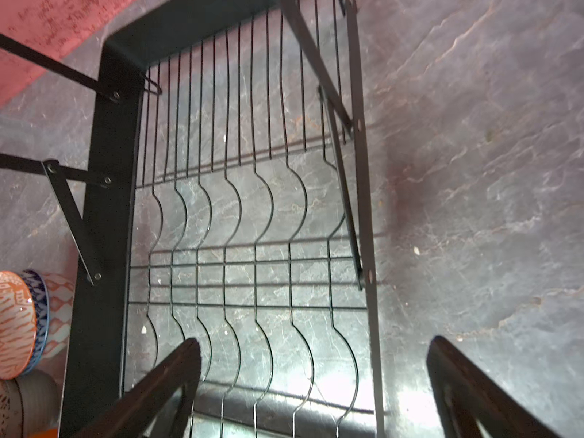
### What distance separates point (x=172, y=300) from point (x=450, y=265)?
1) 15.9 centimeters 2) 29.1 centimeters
2

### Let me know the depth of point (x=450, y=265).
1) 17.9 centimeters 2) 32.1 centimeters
1

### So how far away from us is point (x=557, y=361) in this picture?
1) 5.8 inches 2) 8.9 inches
1

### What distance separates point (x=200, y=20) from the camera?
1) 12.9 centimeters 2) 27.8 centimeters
2

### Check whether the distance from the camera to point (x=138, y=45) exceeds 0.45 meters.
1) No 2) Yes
1

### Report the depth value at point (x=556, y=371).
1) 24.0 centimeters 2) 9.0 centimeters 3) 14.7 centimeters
3

